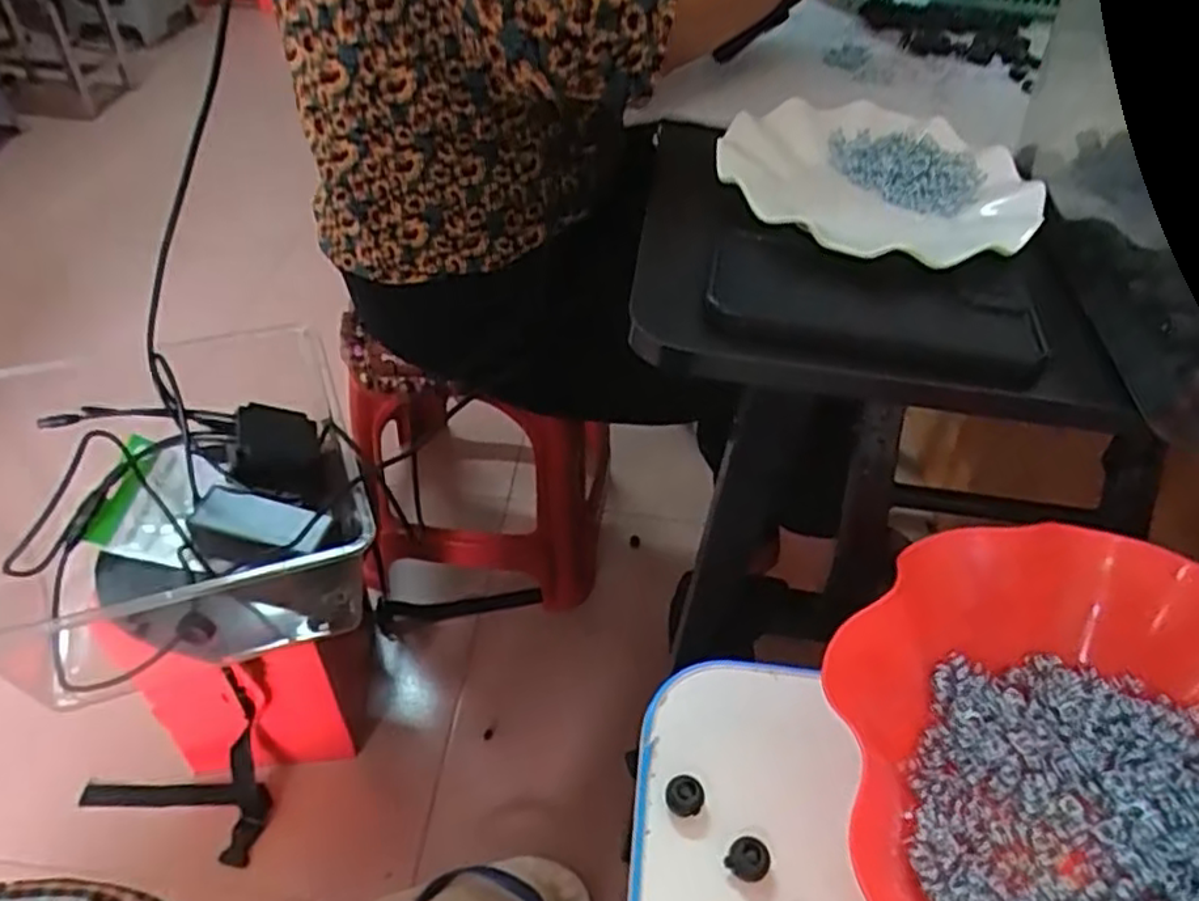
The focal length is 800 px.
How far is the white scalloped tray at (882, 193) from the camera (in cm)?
46.8
